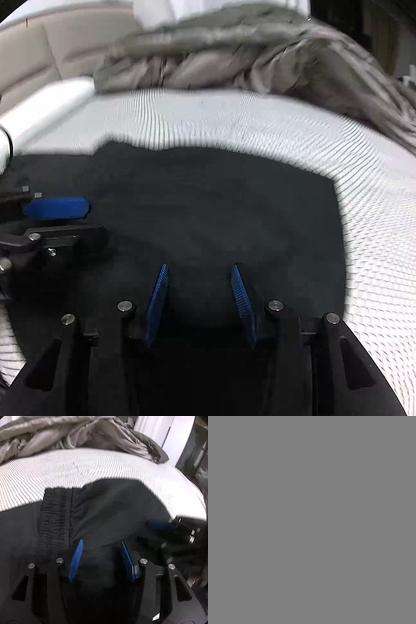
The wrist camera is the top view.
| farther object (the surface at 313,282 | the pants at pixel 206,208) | pants at pixel 206,208 |
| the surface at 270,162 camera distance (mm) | 200 |
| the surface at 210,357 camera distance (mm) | 82 |
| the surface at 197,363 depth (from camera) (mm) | 79 |
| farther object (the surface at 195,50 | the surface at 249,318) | surface at 195,50 |
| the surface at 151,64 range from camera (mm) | 481 |
